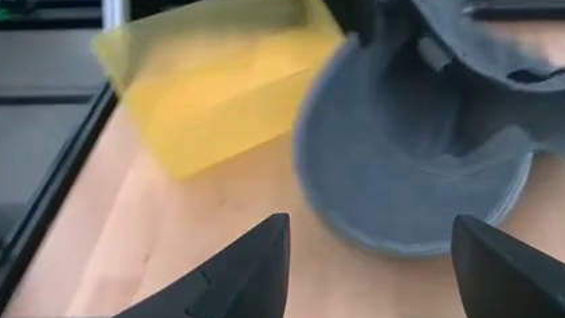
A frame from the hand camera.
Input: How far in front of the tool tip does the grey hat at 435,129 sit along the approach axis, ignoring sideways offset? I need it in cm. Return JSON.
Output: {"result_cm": 27.6}
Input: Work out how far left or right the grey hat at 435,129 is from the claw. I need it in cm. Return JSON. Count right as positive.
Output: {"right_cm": 7.8}
